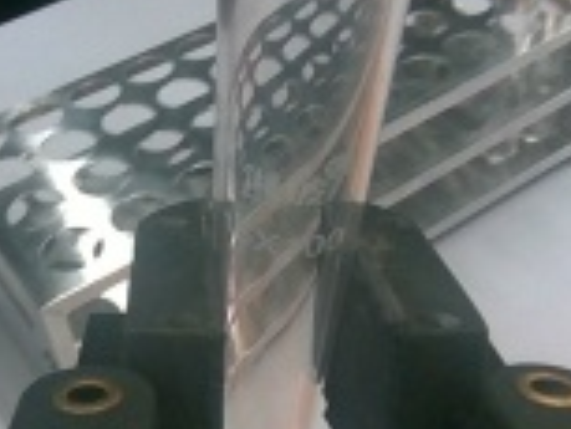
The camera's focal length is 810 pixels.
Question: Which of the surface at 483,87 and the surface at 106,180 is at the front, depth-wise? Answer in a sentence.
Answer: From the camera's viewpoint, the closer of the surface at 483,87 and the surface at 106,180 is the surface at 106,180.

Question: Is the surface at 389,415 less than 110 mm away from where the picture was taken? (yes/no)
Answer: Yes.

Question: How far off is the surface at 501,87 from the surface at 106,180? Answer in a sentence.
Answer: The distance separating the surface at 106,180 and the surface at 501,87 is roughly 155 mm.

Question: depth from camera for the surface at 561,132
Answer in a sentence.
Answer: As far as I can tell, the surface at 561,132 is 357 mm from the camera.

